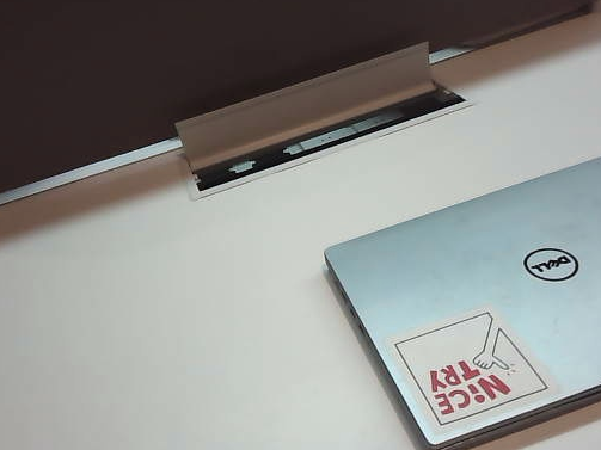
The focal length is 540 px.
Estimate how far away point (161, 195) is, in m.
0.699
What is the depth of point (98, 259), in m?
0.617
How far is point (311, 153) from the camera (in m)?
0.705
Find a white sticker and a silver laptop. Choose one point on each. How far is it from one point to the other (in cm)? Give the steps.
White sticker: at (468, 368), depth ≈ 38.5 cm
Silver laptop: at (509, 306), depth ≈ 41.9 cm
Difference across the image ≈ 6.0 cm
Depth difference = 41.9 - 38.5 = 3.4 cm
Total distance = √(difference across the image² + depth difference²) = √(6.0² + 3.4²) = 6.9 cm
